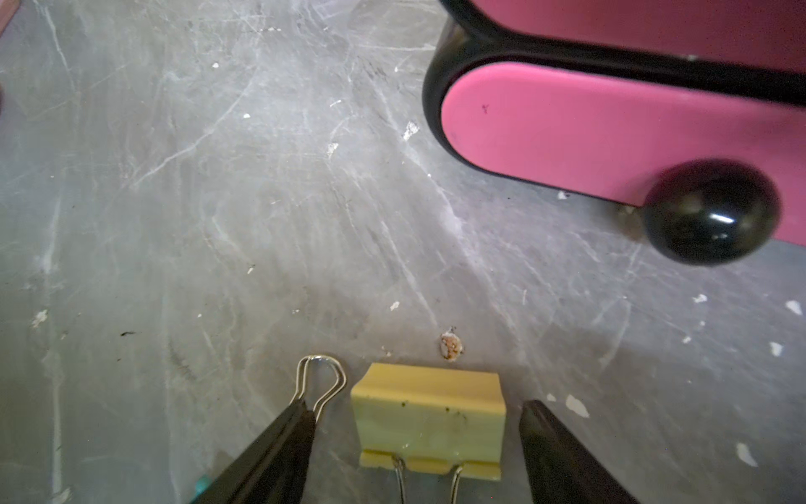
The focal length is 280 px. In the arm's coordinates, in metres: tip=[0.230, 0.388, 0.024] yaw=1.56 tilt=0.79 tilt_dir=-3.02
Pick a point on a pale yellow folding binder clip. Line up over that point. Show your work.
Pale yellow folding binder clip: at (430, 410)
Spot straight below the gripper: (413, 415)
Offset right in the image ≈ 0.006 m
Offset up in the image ≈ 0.003 m
Image right, in the arm's axes = (cos(yaw), sin(yaw)) = (cos(1.56), sin(1.56)) = (0.011, 1.000)
Image up, in the arm's axes = (-sin(yaw), cos(yaw)) = (-1.000, 0.011)
Move = offset right × image right + offset up × image up = 0.006 × (0.011, 1.000) + 0.003 × (-1.000, 0.011) = (-0.003, 0.006) m
Goal = tip + move = (0.230, 0.388) + (-0.003, 0.006) = (0.227, 0.394) m
Length of the move = √((-0.003)² + 0.006²) = 0.007 m
Already lined up (within 0.02 m)? 0.007 < 0.02, so yes
